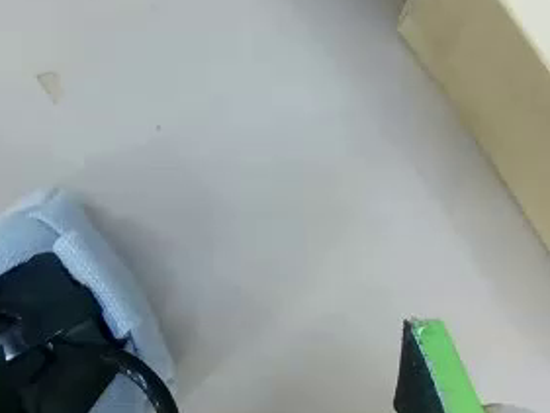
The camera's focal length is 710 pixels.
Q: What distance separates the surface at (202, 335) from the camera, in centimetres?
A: The surface at (202, 335) lies at roughly 24.5 cm from the camera.
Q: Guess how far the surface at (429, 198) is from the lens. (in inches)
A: From the viewpoint of this photo, the surface at (429, 198) is 9.7 in away.
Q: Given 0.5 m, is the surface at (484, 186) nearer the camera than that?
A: yes
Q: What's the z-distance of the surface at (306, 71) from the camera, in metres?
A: From the viewpoint of this photo, the surface at (306, 71) is 0.248 m away.
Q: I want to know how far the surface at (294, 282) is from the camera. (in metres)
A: The surface at (294, 282) has a depth from the camera of 0.245 m.
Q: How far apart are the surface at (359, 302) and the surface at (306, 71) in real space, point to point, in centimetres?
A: Between the surface at (359, 302) and the surface at (306, 71), the distance is 8.3 cm.
